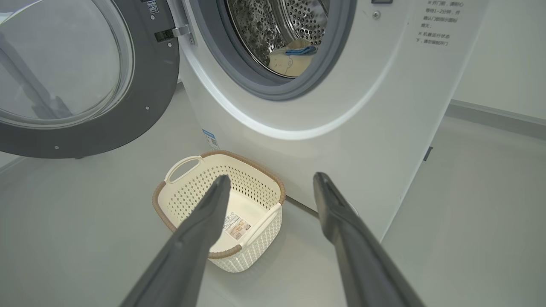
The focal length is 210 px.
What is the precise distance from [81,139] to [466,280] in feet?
2.801

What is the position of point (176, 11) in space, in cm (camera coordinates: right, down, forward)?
(-19.3, -28.7, 41.8)

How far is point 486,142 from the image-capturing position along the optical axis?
2.212 ft

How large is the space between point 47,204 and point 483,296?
48.77 inches

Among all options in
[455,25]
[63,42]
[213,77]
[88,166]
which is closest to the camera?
[455,25]

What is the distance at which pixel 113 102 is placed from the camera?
17.10 inches

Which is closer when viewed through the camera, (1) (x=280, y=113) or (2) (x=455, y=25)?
(2) (x=455, y=25)

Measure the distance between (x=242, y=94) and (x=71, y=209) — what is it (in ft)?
2.288

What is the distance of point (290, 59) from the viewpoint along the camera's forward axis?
1.592 feet

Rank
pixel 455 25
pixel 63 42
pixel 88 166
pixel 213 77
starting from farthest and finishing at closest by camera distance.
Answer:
pixel 88 166 > pixel 213 77 > pixel 63 42 > pixel 455 25

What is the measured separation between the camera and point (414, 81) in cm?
22.7

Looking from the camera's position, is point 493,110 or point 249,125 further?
point 493,110

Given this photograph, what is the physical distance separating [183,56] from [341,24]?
0.388 m

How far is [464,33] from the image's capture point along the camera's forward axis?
0.587 ft

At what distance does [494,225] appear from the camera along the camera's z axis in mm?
468

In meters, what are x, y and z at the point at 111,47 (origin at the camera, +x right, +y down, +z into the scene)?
(-0.298, -0.196, 0.381)

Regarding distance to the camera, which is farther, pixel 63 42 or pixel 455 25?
pixel 63 42

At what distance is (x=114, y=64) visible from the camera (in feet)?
1.305

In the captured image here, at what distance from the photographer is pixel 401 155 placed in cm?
29.1

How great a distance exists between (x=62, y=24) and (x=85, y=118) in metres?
0.178

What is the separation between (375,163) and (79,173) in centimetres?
103.9

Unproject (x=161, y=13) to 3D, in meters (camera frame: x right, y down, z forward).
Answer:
(-0.215, -0.273, 0.400)

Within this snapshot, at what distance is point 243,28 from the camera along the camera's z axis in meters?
0.494
